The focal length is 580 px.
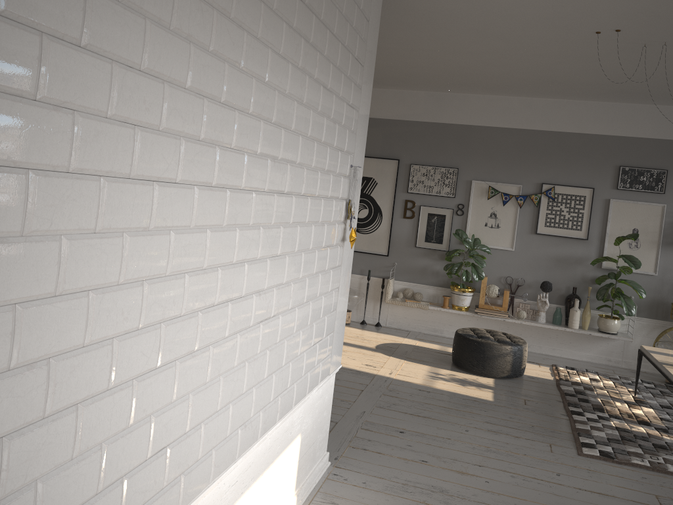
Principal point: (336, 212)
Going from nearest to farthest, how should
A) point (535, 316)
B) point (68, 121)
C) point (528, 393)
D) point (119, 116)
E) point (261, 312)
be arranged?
1. point (68, 121)
2. point (119, 116)
3. point (261, 312)
4. point (528, 393)
5. point (535, 316)

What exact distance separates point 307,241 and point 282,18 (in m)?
0.96

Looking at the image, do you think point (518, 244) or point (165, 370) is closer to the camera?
point (165, 370)

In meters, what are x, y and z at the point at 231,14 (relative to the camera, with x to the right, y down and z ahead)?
(-0.30, -0.57, 1.66)

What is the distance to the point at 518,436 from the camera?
4.17 m

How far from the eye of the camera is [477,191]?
7079 millimetres

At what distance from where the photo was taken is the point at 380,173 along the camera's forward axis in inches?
292

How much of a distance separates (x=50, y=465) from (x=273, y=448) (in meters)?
1.46

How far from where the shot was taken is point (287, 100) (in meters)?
2.12

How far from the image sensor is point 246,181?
1.87 m

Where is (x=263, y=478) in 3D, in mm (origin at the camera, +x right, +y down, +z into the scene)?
(-305, 1103, 2417)

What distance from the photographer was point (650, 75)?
17.5ft

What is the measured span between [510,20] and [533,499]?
320 cm

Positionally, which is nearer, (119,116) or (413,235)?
(119,116)

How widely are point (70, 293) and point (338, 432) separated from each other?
3060 mm

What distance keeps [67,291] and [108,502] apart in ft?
1.83

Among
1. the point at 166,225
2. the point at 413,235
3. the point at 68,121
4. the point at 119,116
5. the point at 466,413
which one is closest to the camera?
the point at 68,121

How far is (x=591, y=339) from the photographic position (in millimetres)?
6737

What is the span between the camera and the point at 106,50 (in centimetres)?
117

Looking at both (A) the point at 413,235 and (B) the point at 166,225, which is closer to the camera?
(B) the point at 166,225

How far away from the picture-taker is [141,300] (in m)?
1.39

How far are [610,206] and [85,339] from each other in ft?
21.6

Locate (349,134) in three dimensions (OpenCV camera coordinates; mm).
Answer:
(69, -402, 2990)
